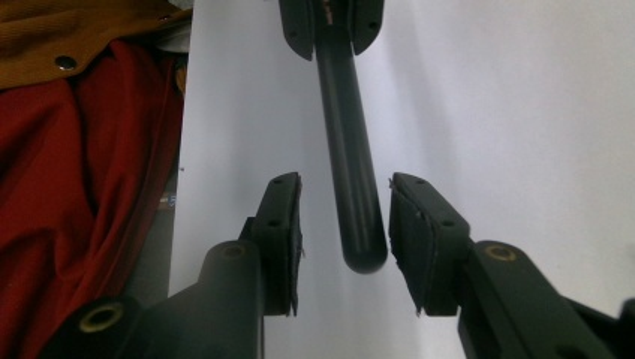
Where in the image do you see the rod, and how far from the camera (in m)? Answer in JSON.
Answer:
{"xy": [352, 187], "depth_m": 0.099}

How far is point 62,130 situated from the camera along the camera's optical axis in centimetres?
21.8

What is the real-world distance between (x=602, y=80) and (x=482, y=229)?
90mm

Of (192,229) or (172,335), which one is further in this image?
(192,229)

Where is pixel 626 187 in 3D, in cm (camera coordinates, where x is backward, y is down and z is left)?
(-14.0, 0.4, -13.4)

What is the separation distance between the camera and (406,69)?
6.55 inches

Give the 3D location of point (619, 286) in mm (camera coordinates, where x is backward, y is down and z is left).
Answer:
(-134, 45, -125)

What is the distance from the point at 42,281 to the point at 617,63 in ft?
1.103

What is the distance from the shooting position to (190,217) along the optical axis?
170 millimetres

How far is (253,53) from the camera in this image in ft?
0.597

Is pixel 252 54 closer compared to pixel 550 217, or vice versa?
pixel 550 217

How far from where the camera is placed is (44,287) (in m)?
0.204

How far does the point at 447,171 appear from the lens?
0.154m

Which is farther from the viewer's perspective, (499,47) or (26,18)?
(26,18)

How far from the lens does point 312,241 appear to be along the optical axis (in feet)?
0.517

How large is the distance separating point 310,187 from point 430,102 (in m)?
0.073

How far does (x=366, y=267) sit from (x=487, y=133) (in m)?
0.102

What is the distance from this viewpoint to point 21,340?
203 millimetres
